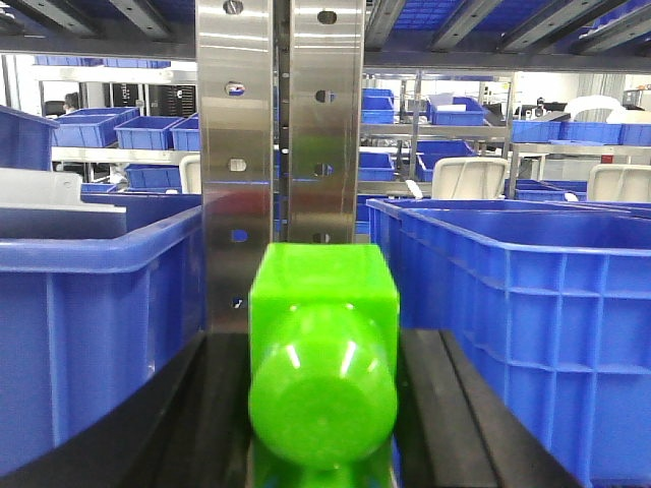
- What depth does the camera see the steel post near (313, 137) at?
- 33.0 centimeters
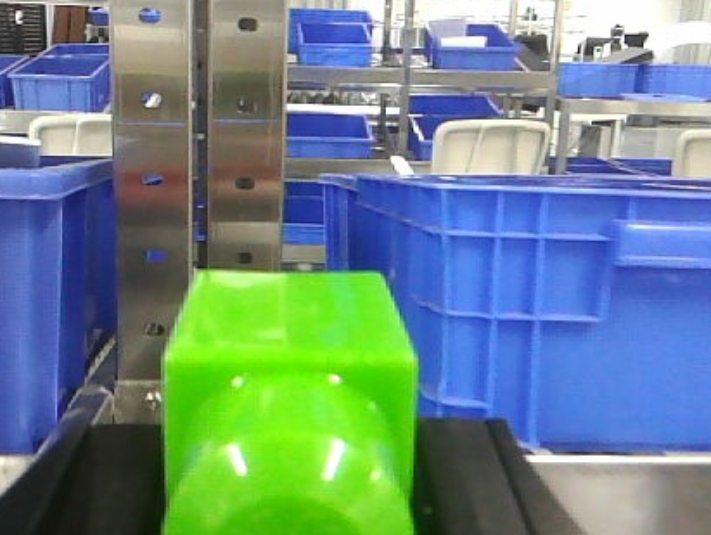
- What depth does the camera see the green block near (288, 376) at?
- 9.7 centimeters
